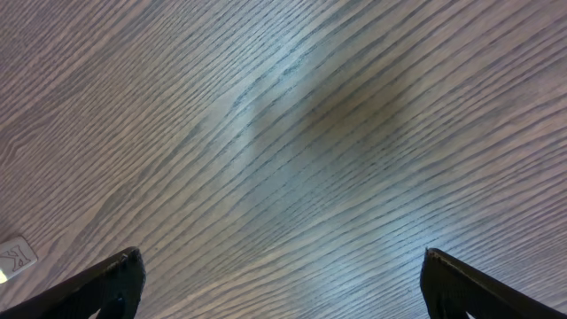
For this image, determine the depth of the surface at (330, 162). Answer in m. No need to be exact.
0.22

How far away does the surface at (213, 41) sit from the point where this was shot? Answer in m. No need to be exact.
0.21

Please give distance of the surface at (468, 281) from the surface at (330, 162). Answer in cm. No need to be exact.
15

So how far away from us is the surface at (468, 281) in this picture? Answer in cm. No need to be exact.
7

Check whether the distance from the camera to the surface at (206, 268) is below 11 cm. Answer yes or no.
No

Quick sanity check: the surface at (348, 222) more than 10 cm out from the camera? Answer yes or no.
Yes

